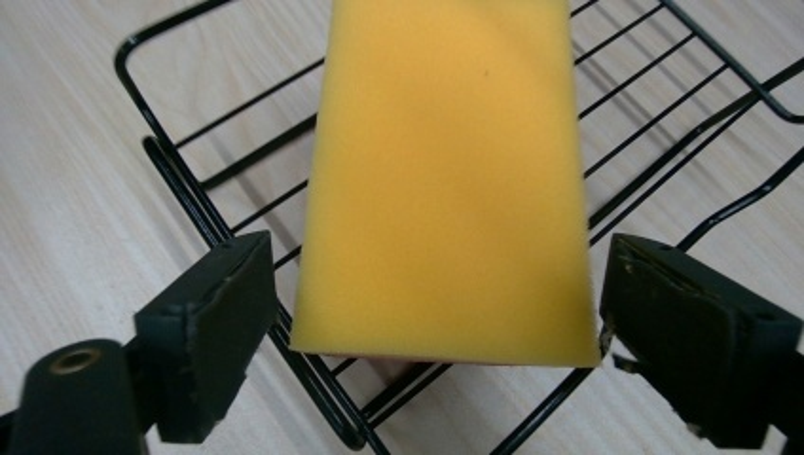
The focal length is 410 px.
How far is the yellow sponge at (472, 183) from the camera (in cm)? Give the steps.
True span ≈ 6.6 cm
Edges: (310, 183), (583, 183)
Span in the image = 583 - 310 = 273 px
Depth = focal length · true span / span in the image = 410 · 6.6 / 273 = 9.9 cm
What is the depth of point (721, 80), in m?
0.205
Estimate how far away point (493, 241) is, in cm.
9.6
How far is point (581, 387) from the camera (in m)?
0.153
